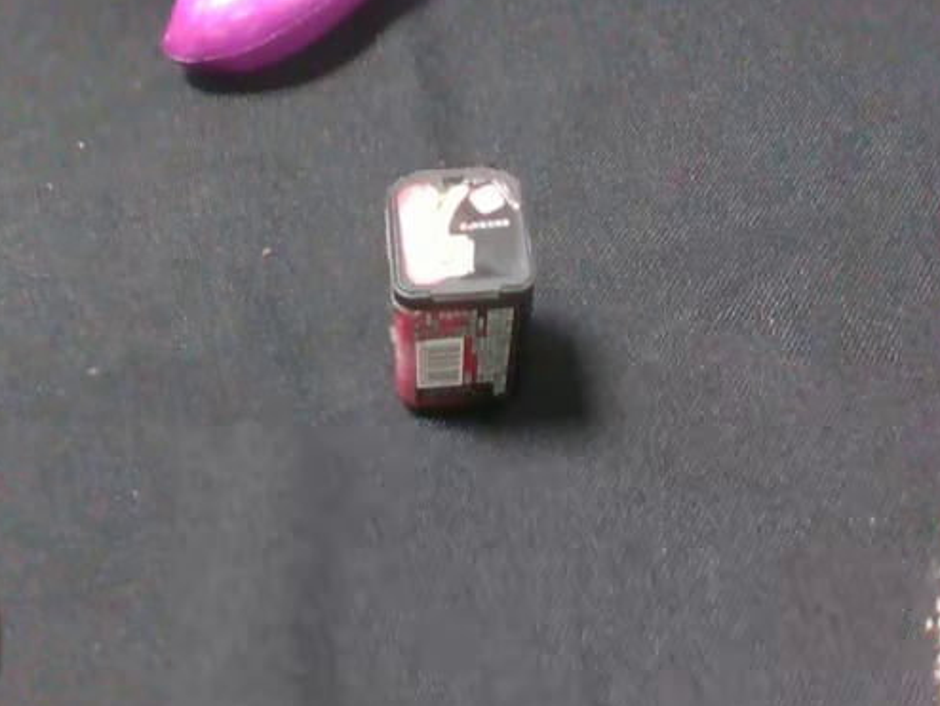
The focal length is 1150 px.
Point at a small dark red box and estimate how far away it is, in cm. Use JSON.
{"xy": [457, 292], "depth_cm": 33.5}
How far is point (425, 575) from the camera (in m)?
0.37
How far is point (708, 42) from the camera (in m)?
0.49
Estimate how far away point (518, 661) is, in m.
0.36
